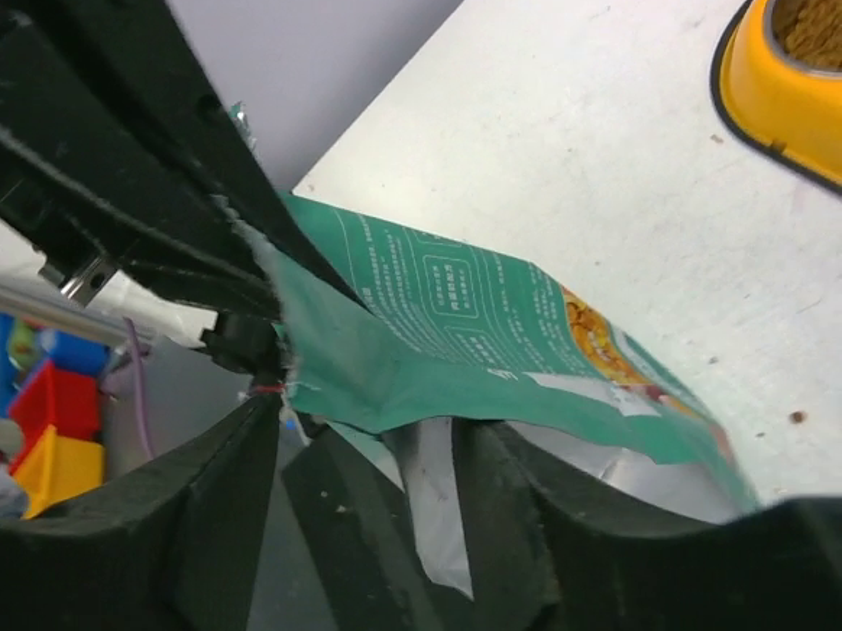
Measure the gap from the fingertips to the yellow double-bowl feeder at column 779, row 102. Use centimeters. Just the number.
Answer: 43.0
